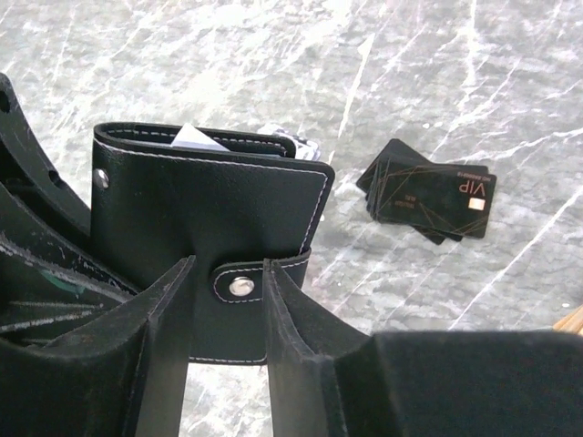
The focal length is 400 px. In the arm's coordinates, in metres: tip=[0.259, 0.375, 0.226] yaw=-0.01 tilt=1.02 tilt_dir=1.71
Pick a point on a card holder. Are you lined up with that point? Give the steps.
Card holder: at (225, 207)
Where the gripper would land, going straight down: (228, 266)
Error right in the image ≈ 0.003 m
Error up in the image ≈ 0.021 m
Image right, in the arm's axes = (cos(yaw), sin(yaw)) = (cos(-0.01), sin(-0.01)) = (1.000, -0.010)
Image up, in the arm's axes = (-sin(yaw), cos(yaw)) = (0.010, 1.000)
Move = error right · image right + error up · image up = 0.003 · (1.000, -0.010) + 0.021 · (0.010, 1.000) = (0.003, 0.021) m
Target = tip + move = (0.259, 0.375) + (0.003, 0.021) = (0.262, 0.396) m
Distance to move = √(0.003² + 0.021²) = 0.021 m
Lined up (within 0.02 m)? 0.021 ≥ 0.02, so no
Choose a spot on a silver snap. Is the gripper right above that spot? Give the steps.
Silver snap: at (241, 286)
Where the gripper would land, going straight down: (228, 266)
Error right in the image ≈ 0.003 m
Error up in the image ≈ -0.008 m
Image right, in the arm's axes = (cos(yaw), sin(yaw)) = (cos(-0.01), sin(-0.01)) = (1.000, -0.010)
Image up, in the arm's axes = (-sin(yaw), cos(yaw)) = (0.010, 1.000)
Move = error right · image right + error up · image up = 0.003 · (1.000, -0.010) + (-0.008) · (0.010, 1.000) = (0.003, -0.008) m
Target = tip + move = (0.259, 0.375) + (0.003, -0.008) = (0.262, 0.367) m
Distance to move = √(0.003² + (-0.008)²) = 0.009 m
Lined up (within 0.02 m)? 0.009 < 0.02, so yes
